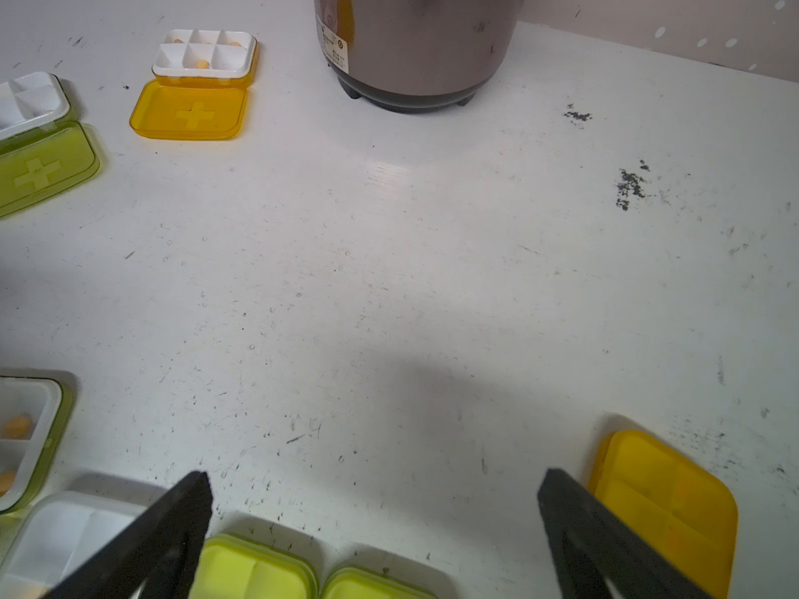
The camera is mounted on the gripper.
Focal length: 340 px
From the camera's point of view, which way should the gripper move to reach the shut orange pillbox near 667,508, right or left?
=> right
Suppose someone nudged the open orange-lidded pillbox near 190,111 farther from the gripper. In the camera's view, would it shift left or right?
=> left
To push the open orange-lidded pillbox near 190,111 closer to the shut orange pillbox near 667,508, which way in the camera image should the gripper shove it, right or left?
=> right
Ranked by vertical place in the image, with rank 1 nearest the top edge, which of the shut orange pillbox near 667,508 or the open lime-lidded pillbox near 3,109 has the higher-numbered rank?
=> the shut orange pillbox
